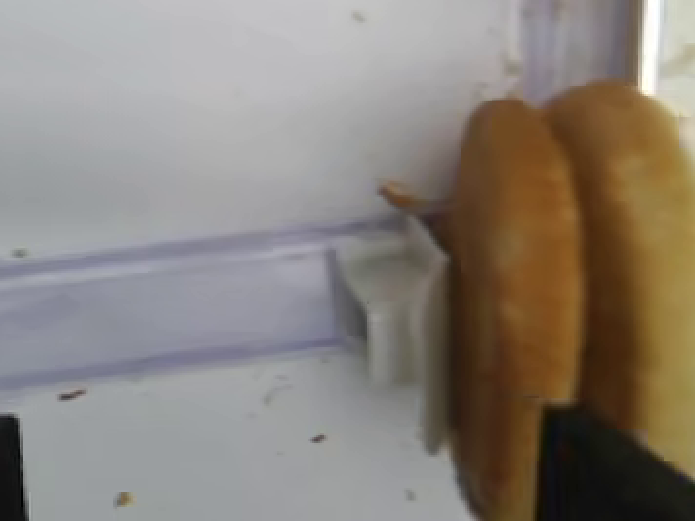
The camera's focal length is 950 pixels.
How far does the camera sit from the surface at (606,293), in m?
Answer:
0.165 m
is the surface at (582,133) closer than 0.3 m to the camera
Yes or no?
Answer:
yes
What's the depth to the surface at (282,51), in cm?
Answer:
22.7 cm
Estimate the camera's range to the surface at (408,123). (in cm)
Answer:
23.7 cm
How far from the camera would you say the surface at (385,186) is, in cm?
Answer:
24.1 cm
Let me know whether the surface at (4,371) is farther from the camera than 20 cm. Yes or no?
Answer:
yes
